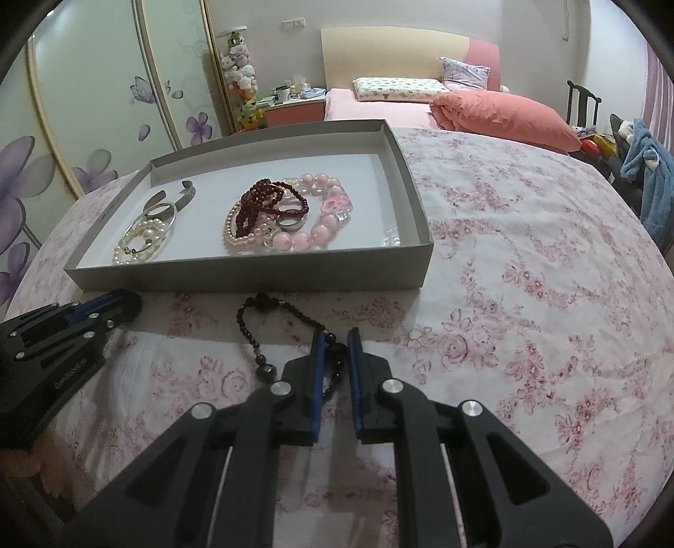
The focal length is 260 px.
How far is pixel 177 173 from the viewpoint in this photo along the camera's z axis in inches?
11.12

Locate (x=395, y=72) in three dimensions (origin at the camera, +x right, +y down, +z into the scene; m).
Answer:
(0.458, -1.563, 1.509)

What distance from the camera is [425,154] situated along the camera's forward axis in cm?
25.8

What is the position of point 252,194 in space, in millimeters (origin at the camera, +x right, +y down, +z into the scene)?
(-65, -63, 189)

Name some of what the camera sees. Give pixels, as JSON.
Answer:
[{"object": "black bead bracelet", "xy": [270, 302]}]

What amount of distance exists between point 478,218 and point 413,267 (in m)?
0.100

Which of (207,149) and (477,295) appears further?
(207,149)

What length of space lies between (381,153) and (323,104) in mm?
1680

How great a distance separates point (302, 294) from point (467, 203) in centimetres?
15.7

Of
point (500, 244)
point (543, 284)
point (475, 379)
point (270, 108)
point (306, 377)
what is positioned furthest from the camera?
point (270, 108)

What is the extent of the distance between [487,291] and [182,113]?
6.046 feet

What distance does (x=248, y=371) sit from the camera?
4.85 inches

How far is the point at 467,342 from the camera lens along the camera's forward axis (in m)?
0.122

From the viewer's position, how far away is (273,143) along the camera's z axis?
0.268 metres

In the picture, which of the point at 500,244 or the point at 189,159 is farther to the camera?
the point at 189,159

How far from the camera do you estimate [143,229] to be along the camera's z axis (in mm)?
211

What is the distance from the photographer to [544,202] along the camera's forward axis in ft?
0.640

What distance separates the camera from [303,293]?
15.1cm
